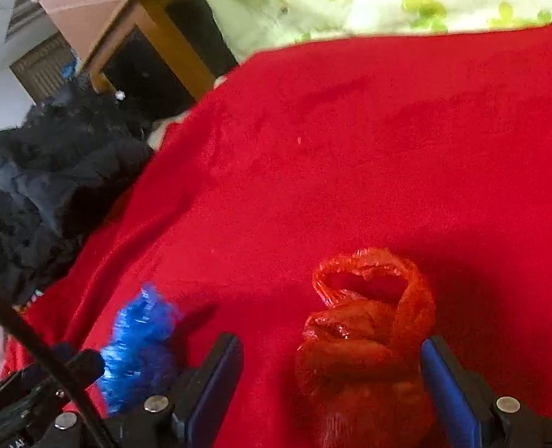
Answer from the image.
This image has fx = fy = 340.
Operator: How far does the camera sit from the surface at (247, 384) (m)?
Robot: 0.202 metres
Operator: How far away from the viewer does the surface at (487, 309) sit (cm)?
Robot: 13.3 centimetres
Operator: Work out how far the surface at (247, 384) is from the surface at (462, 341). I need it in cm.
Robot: 13.8 centimetres
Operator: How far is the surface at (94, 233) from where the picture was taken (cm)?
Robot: 56.3 centimetres
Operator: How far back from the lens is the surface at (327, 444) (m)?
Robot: 0.102 metres
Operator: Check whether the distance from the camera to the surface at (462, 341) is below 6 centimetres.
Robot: Nope
